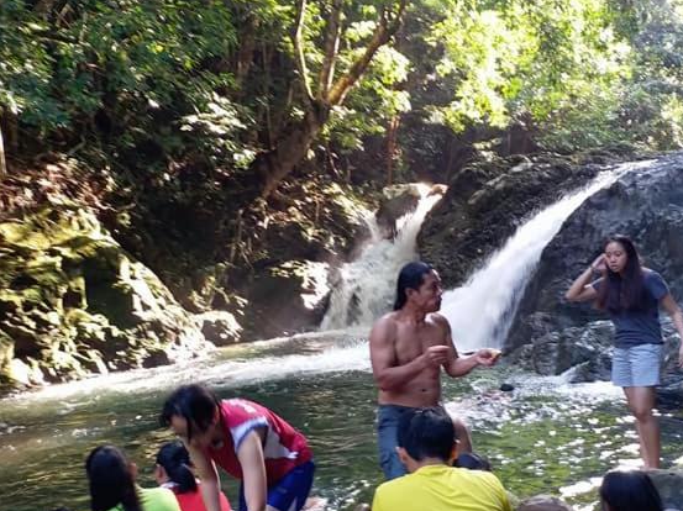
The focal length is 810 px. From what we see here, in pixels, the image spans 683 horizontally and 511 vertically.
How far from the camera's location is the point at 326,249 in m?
22.7

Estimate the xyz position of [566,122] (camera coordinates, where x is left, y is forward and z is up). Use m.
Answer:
(-8.06, 29.61, 4.72)

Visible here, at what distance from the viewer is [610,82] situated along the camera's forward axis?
2571 centimetres

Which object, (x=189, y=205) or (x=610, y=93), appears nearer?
(x=189, y=205)

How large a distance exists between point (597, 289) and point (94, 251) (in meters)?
12.4

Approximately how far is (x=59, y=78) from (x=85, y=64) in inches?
23.7

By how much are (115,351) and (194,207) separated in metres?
5.63

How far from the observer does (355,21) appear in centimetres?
2233

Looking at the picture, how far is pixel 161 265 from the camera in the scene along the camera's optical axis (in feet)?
64.2

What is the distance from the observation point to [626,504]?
3176 mm

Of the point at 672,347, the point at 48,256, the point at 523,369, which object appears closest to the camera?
the point at 672,347

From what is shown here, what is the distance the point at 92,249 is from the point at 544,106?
13.3 m

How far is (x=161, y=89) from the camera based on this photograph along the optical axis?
16.9 meters

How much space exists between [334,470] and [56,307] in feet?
29.1

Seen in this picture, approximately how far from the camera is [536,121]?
96.7ft

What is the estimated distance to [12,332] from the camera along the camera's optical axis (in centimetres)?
1425

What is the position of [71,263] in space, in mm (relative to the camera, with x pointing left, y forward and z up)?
(5332, 15944, -170)

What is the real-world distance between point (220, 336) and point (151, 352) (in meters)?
2.79

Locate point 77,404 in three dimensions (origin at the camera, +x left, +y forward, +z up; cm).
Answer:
(420, 1267, -237)

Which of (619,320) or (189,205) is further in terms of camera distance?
(189,205)

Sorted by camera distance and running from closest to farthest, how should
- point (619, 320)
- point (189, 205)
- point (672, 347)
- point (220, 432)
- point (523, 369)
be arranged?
point (220, 432) → point (619, 320) → point (672, 347) → point (523, 369) → point (189, 205)

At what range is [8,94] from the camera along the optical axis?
1139cm

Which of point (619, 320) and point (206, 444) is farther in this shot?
point (619, 320)
